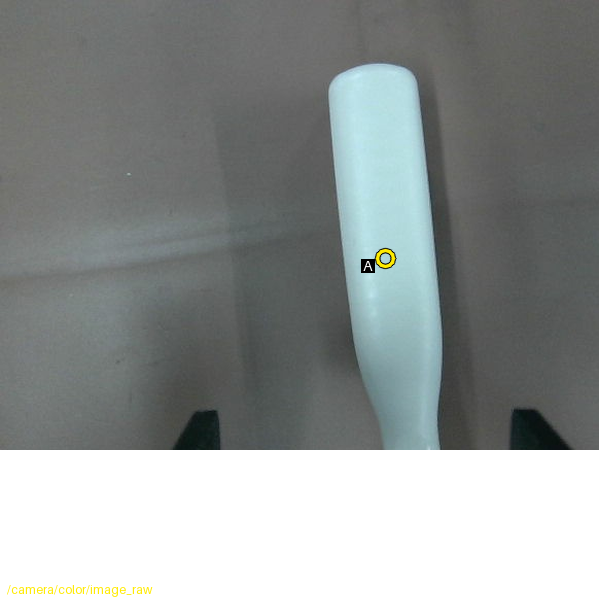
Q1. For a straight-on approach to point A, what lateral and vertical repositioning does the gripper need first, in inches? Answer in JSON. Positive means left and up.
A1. {"left_in": 0, "up_in": 2}

